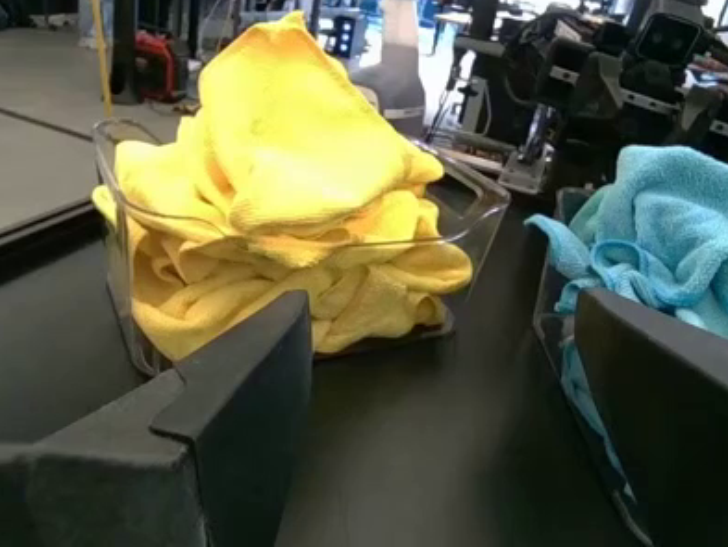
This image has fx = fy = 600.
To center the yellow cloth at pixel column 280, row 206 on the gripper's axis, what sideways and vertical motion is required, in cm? Left by 6.3 cm / down by 3.9 cm.
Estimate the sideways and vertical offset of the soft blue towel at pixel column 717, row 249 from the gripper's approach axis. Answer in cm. Right by 14.7 cm / down by 5.5 cm.
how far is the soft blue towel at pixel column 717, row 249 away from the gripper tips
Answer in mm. 230 mm.
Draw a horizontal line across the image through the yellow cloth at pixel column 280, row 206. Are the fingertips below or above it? Below.
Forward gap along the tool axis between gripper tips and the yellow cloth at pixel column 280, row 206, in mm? 183 mm.
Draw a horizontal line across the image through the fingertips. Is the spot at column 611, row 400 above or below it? Below.
